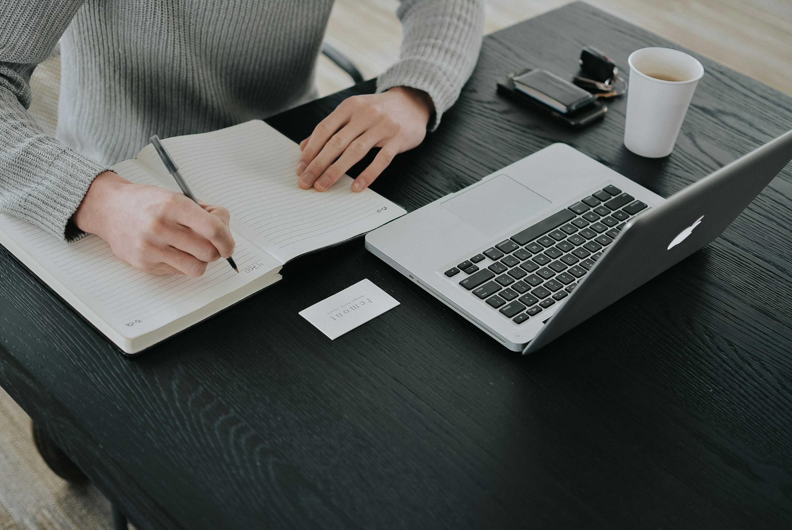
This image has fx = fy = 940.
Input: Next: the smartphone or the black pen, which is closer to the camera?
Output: The black pen, I think.
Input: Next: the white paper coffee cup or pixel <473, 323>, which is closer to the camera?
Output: Pixel <473, 323>, I think.
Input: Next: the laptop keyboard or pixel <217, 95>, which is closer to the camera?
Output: The laptop keyboard, I think.
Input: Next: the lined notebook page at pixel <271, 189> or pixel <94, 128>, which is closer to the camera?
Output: The lined notebook page at pixel <271, 189>, I think.
